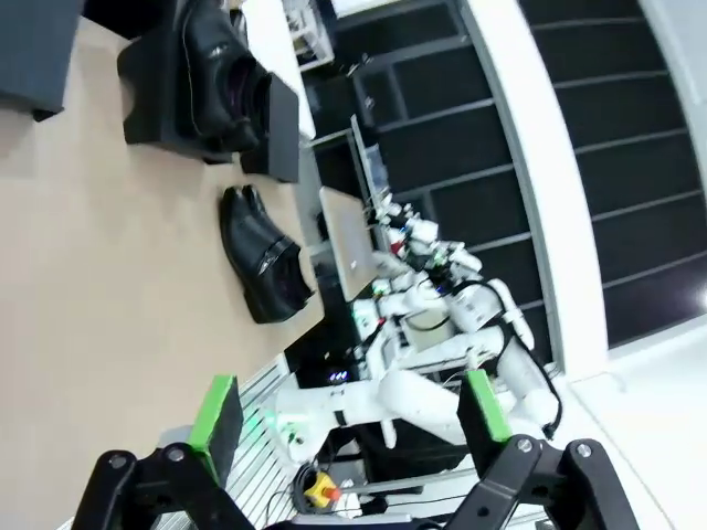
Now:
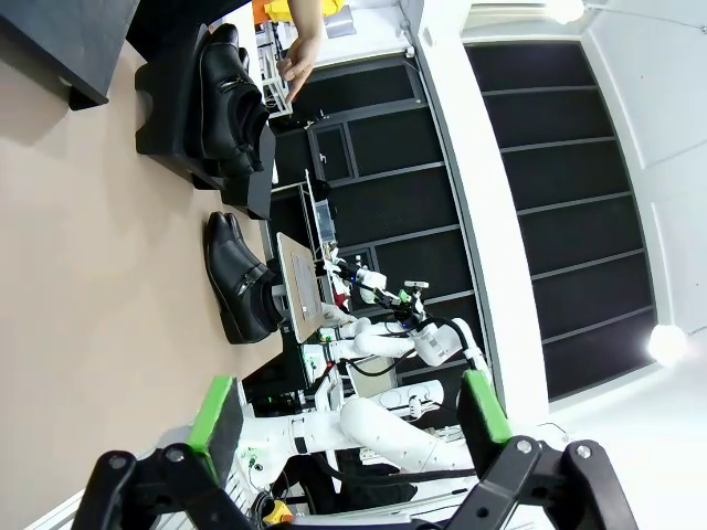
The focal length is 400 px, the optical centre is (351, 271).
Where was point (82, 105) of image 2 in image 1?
[43, 115]
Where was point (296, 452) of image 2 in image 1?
[337, 424]
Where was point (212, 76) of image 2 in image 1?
[199, 47]
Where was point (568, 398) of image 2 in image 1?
[627, 345]
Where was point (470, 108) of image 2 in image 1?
[517, 44]
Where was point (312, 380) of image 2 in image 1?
[363, 338]
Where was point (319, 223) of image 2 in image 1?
[370, 170]
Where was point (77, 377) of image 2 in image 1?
[71, 399]
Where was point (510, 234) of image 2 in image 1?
[567, 175]
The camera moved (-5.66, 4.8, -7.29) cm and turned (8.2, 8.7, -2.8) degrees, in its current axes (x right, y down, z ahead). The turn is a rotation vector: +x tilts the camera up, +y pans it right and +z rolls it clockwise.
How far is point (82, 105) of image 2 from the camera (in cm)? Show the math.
Same point in image 1: (43, 115)
Lens distortion: too large to triangulate
Depth by eye ≈ 35.8 cm
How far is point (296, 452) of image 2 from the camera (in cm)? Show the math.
Same point in image 1: (337, 424)
Lens distortion: too large to triangulate
Depth by eye ≈ 96.1 cm
